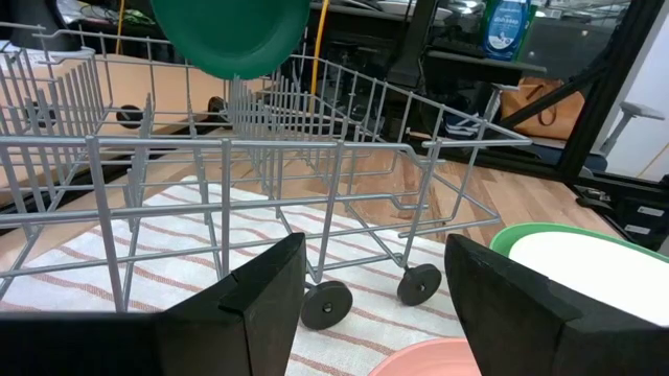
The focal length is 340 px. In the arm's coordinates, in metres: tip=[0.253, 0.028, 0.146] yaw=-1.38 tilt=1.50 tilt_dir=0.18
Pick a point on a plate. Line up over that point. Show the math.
Plate: at (230, 37)
Spot straight below the gripper: below the picture
Offset right in the picture: about -0.146 m
Offset up in the picture: about 0.340 m
Picture right, in the arm's axes = (cos(yaw), sin(yaw)) = (cos(-1.38), sin(-1.38)) = (0.190, -0.982)
Picture up, in the arm's axes = (-sin(yaw), cos(yaw)) = (0.982, 0.190)
Move = offset right * picture right + offset up * picture up = -0.146 * (0.190, -0.982) + 0.340 * (0.982, 0.190) = (0.306, 0.208) m
New position = tip + move = (0.253, 0.028) + (0.306, 0.208) = (0.559, 0.236) m
Distance to move = sqrt(0.306^2 + 0.208^2) = 0.370 m
Lined up already (within 0.02 m)? 0.370 >= 0.02, so no
